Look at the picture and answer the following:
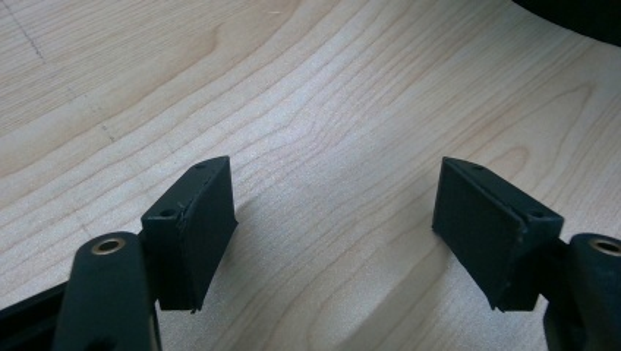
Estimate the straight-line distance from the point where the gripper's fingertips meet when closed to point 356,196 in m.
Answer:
0.006

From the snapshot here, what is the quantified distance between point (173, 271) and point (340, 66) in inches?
4.17

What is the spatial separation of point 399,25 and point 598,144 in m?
0.09

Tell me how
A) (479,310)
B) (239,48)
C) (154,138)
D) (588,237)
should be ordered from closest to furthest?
(588,237), (479,310), (154,138), (239,48)

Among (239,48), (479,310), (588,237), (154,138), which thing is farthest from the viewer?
(239,48)

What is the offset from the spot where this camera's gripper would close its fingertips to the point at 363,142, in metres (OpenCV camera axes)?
(0.010, -0.019, 0.007)

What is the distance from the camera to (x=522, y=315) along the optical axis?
0.09 meters

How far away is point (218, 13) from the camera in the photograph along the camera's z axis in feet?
0.50

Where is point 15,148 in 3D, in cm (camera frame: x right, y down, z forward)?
(-11.0, -1.0, 11.8)

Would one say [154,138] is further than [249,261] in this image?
Yes

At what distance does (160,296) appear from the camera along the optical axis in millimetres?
70

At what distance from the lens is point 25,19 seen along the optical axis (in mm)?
151

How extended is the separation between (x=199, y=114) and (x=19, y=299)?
0.08m

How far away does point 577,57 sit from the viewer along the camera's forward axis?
0.14m

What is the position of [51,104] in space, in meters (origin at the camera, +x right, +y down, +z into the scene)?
(-0.104, -0.029, 0.127)

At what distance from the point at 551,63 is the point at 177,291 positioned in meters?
0.17

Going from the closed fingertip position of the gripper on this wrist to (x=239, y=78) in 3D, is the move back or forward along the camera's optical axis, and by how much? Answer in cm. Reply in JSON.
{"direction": "forward", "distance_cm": 2.1}

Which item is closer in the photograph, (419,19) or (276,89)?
(276,89)

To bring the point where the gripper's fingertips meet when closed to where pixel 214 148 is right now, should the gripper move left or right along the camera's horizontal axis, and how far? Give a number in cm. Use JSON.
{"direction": "left", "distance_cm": 4.6}

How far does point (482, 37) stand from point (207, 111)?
0.13m

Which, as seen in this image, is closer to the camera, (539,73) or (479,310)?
(479,310)

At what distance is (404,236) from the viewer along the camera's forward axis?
0.10 meters

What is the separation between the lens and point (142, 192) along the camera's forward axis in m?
0.11

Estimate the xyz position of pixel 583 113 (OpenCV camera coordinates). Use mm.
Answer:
(110, -25, 126)

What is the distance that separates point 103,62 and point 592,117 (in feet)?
0.67

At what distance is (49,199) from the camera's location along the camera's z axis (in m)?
0.11

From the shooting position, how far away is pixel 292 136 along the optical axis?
12.1 cm
